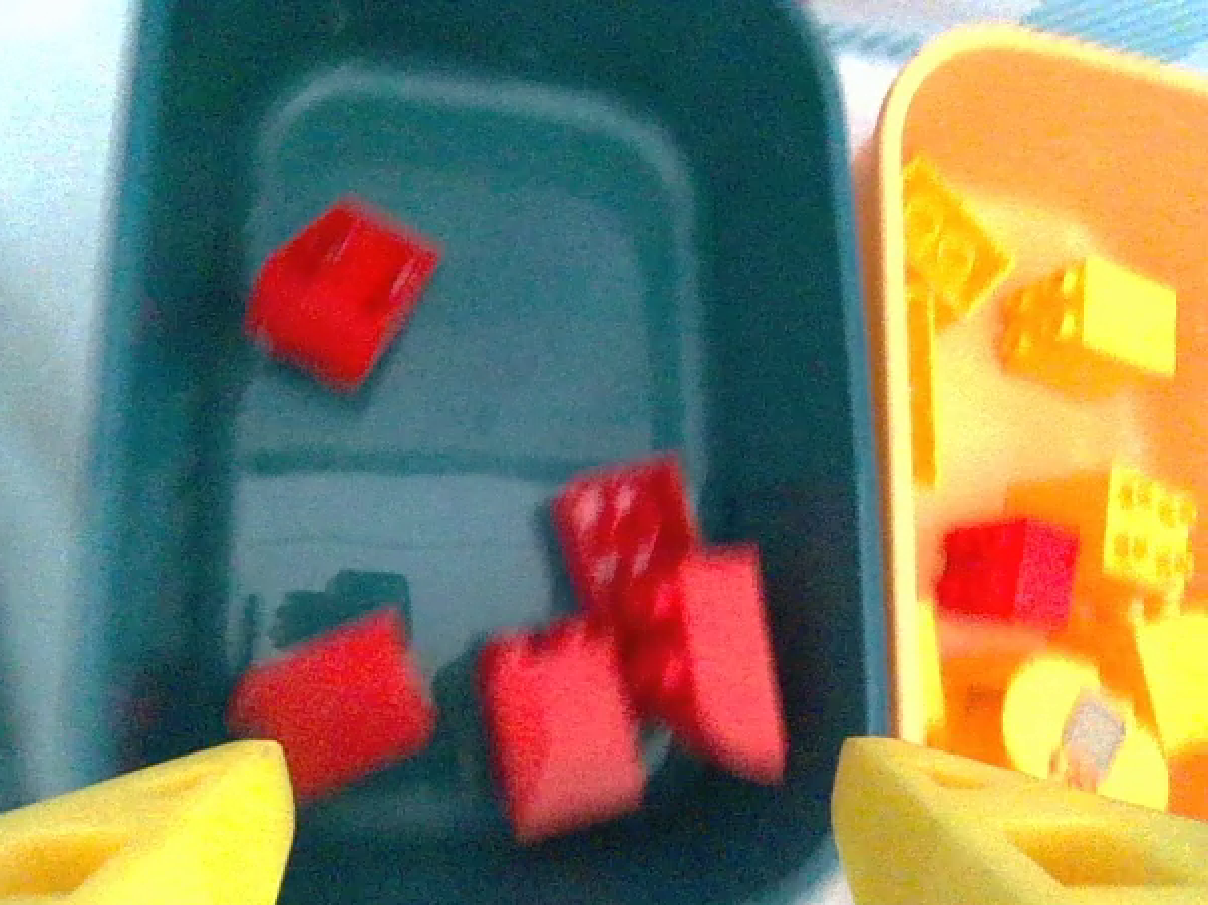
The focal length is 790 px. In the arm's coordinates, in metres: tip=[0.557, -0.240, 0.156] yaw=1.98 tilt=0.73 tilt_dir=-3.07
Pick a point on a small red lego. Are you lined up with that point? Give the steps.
Small red lego: at (336, 291)
Going straight down, the gripper lands at: (437, 721)
Gap right in the picture: about -0.029 m
Gap up in the picture: about 0.105 m
Picture right, in the arm's axes = (cos(yaw), sin(yaw)) = (cos(1.98), sin(1.98)) = (-0.398, 0.917)
Picture up, in the arm's axes = (-sin(yaw), cos(yaw)) = (-0.917, -0.398)
Move = gap right * picture right + gap up * picture up = -0.029 * (-0.398, 0.917) + 0.105 * (-0.917, -0.398) = (-0.085, -0.068) m
Target = tip + move = (0.557, -0.240) + (-0.085, -0.068) = (0.472, -0.308) m
Length of the move = sqrt((-0.085)^2 + (-0.068)^2) = 0.109 m
Lined up (within 0.02 m)? 0.109 >= 0.02, so no
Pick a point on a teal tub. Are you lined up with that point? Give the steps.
Teal tub: at (621, 169)
Going straight down, the gripper lands at: (437, 721)
Gap right in the picture: about 0.055 m
Gap up in the picture: about 0.167 m
Picture right, in the arm's axes = (cos(yaw), sin(yaw)) = (cos(1.98), sin(1.98)) = (-0.398, 0.917)
Picture up, in the arm's axes = (-sin(yaw), cos(yaw)) = (-0.917, -0.398)
Move = gap right * picture right + gap up * picture up = 0.055 * (-0.398, 0.917) + 0.167 * (-0.917, -0.398) = (-0.175, -0.016) m
Target = tip + move = (0.557, -0.240) + (-0.175, -0.016) = (0.382, -0.256) m
Length of the move = sqrt((-0.175)^2 + (-0.016)^2) = 0.176 m
Lined up (within 0.02 m)? 0.176 >= 0.02, so no
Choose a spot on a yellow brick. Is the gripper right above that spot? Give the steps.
Yellow brick: at (1090, 330)
Going straight down, the gripper lands at: (437, 721)
Gap right in the picture: about 0.202 m
Gap up in the picture: about 0.115 m
Picture right, in the arm's axes = (cos(yaw), sin(yaw)) = (cos(1.98), sin(1.98)) = (-0.398, 0.917)
Picture up, in the arm's axes = (-sin(yaw), cos(yaw)) = (-0.917, -0.398)
Move = gap right * picture right + gap up * picture up = 0.202 * (-0.398, 0.917) + 0.115 * (-0.917, -0.398) = (-0.186, 0.139) m
Target = tip + move = (0.557, -0.240) + (-0.186, 0.139) = (0.371, -0.101) m
Length of the move = sqrt((-0.186)^2 + 0.139^2) = 0.232 m
Lined up (within 0.02 m)? 0.232 >= 0.02, so no
